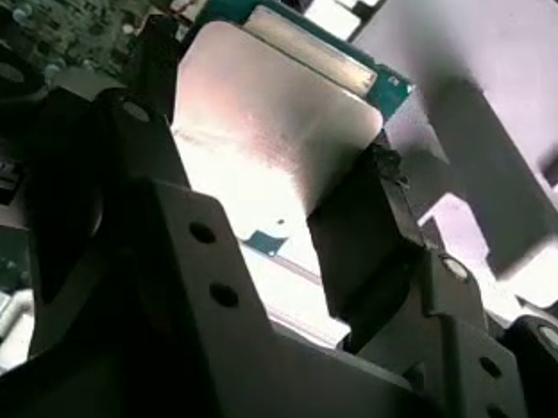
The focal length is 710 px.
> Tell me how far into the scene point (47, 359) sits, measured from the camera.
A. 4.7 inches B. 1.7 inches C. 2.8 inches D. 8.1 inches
C
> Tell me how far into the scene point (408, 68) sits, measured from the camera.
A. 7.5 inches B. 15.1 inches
B
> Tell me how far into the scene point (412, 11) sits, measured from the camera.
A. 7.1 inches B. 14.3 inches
B
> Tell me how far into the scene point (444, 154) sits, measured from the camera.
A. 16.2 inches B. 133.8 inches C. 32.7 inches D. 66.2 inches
A
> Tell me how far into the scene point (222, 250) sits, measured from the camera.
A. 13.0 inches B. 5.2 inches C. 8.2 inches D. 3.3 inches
D
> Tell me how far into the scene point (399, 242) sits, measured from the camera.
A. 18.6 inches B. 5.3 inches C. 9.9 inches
B
